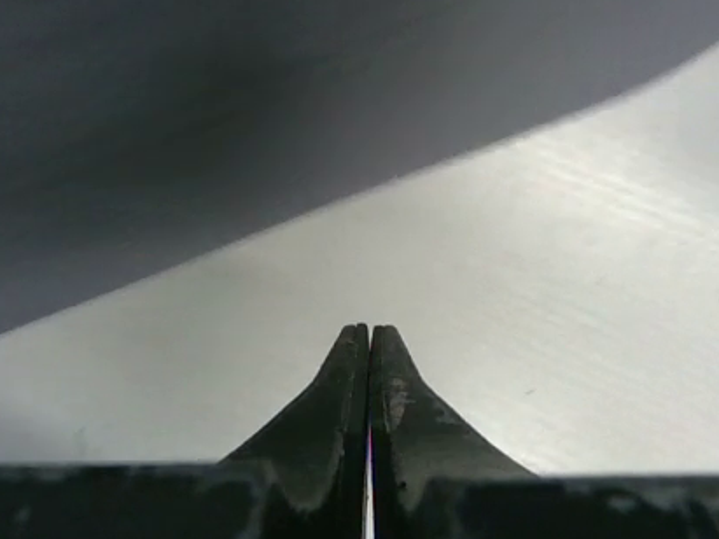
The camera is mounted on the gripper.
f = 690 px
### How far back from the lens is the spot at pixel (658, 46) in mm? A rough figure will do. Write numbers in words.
two hundred thirty-three millimetres

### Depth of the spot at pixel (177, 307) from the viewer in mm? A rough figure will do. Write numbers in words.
two hundred fifty millimetres

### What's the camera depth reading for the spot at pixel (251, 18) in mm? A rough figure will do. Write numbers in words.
two hundred twenty-five millimetres

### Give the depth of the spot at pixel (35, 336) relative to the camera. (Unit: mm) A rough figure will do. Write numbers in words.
two hundred fifty-two millimetres

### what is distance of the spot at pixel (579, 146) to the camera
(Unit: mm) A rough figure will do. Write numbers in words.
two hundred thirty-eight millimetres

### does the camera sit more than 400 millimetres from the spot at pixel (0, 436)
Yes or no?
no

